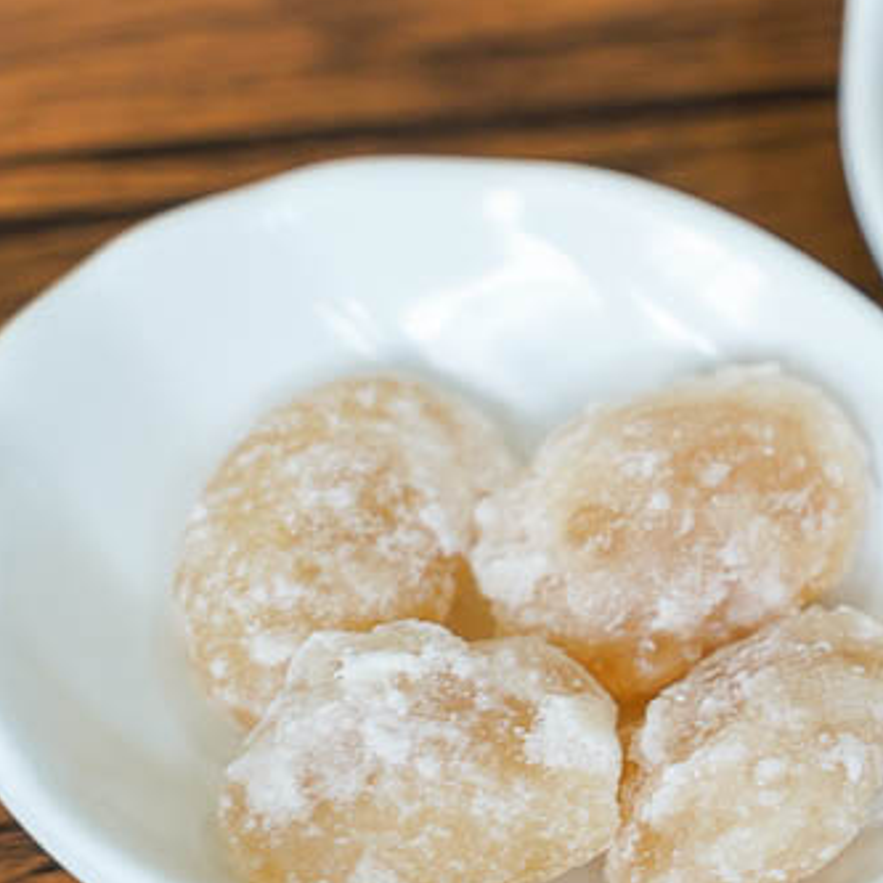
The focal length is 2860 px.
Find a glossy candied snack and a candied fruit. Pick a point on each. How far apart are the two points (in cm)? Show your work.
Glossy candied snack: pixel (422, 775), depth ≈ 22.2 cm
Candied fruit: pixel (674, 521), depth ≈ 24.1 cm
Offset in the image plane ≈ 2.7 cm
Depth offset = 24.1 - 22.2 = 1.9 cm
Total distance = √(offset in the image plane² + depth offset²) = √(2.7² + 1.9²) = 3.3 cm
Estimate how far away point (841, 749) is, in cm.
22.6
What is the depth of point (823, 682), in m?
0.230
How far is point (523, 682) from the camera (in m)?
0.229
